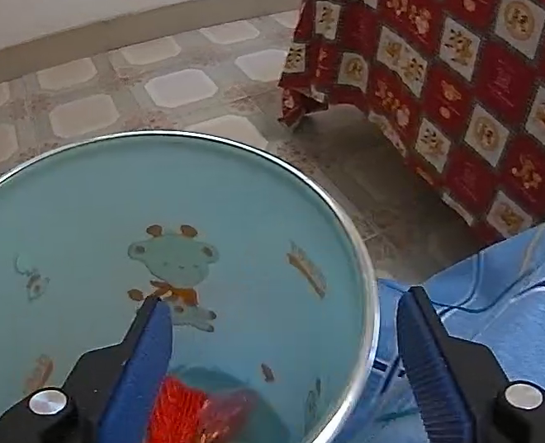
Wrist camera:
Which is further off, the spot at pixel (x=171, y=234) or the spot at pixel (x=139, y=96)? Return JSON.
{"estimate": "spot at pixel (x=139, y=96)"}

Q: distance between the spot at pixel (x=315, y=244) and the spot at pixel (x=520, y=318)? (Unit: cm) Return JSON.
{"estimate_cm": 11.6}

How far are the spot at pixel (x=118, y=9) and the spot at pixel (x=139, y=96) from each other? (Unit: cm) Return JSON.
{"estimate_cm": 40.8}

Estimate the camera's range to the spot at pixel (x=451, y=294). (Unit: cm) Return JSON.
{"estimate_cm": 40.9}

Tell me how far into the scene the spot at pixel (x=118, y=9) sits, measured from the camera. (Unit: cm) Return JSON.
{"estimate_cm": 158.0}

Find the depth of the spot at pixel (x=315, y=244). (Unit: cm) Return JSON.
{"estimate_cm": 27.0}

quick check: the spot at pixel (x=520, y=318) or the spot at pixel (x=285, y=35) closer to cam? Return JSON.
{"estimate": "spot at pixel (x=520, y=318)"}

